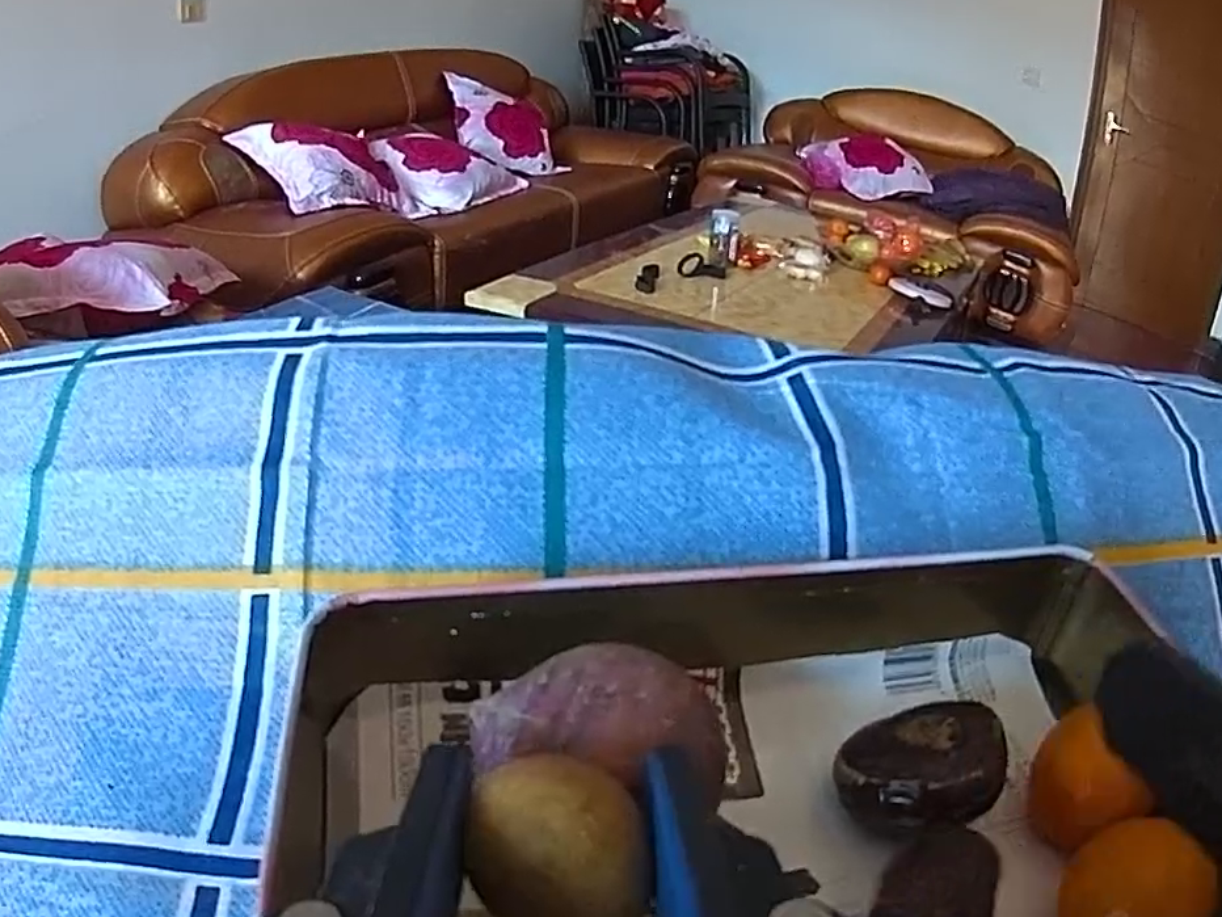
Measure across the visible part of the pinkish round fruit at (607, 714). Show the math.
True span ≈ 4.5 cm
Edges: (482, 699), (721, 728)
Span in pixels = √((721 - 482)² + (728 - 699)²) = 241 px
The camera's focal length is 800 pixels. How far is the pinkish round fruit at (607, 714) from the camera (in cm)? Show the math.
Depth = focal length × true span / span in pixels = 800 × 4.5 / 241 = 14.9 cm
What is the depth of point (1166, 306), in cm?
300.9
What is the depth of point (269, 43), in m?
2.178
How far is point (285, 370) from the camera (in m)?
0.225
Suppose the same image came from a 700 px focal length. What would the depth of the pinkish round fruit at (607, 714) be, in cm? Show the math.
Depth = focal length × true span / span in pixels = 700 × 4.5 / 241 = 13.1 cm
